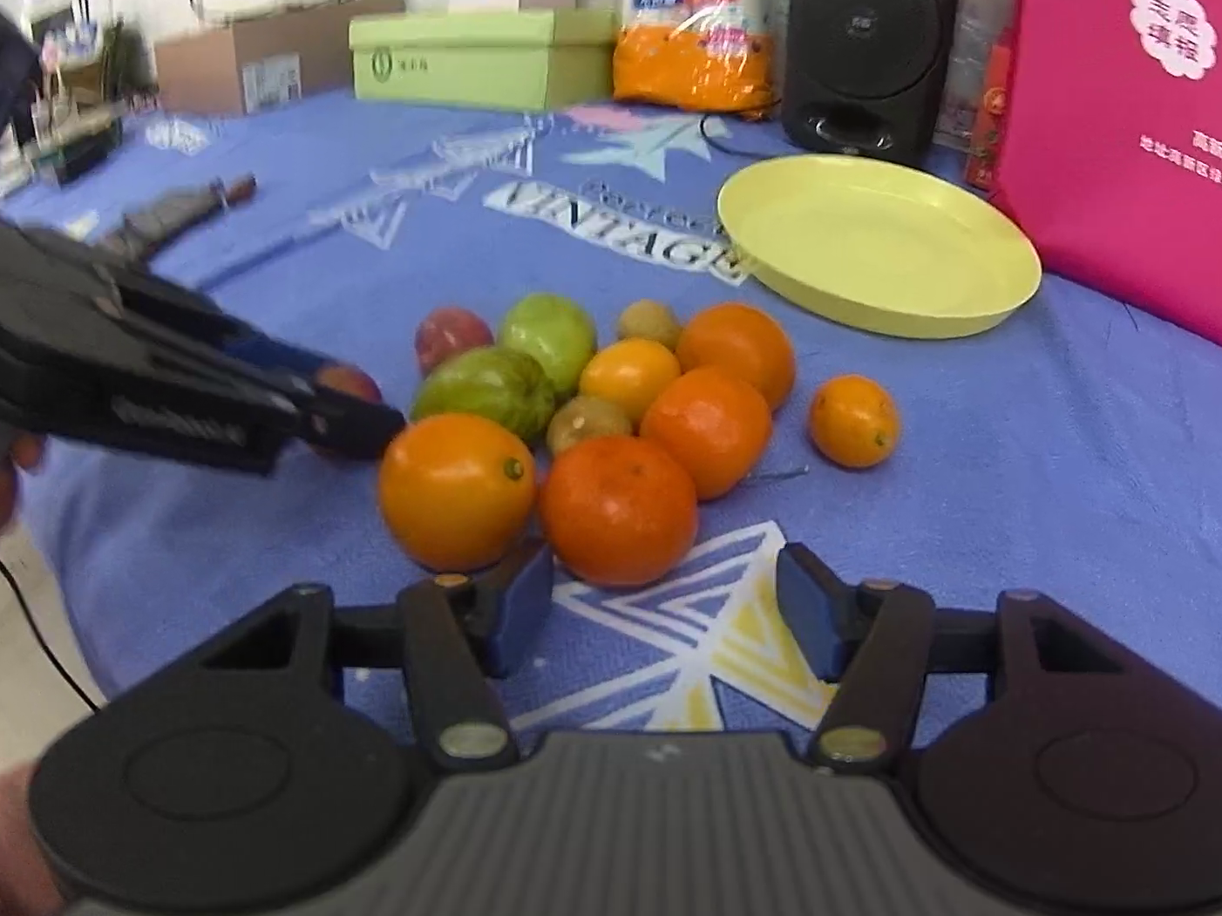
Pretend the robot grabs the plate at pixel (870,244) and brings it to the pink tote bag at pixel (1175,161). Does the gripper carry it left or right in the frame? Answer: Right.
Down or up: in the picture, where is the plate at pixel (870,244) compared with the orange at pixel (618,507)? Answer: Up.
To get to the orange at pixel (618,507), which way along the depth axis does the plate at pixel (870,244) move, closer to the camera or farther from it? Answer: Closer.
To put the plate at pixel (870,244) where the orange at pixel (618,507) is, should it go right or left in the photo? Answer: Left.
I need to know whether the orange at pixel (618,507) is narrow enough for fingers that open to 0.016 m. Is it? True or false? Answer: False.
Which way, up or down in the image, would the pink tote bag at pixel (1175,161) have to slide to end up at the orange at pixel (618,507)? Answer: Down.
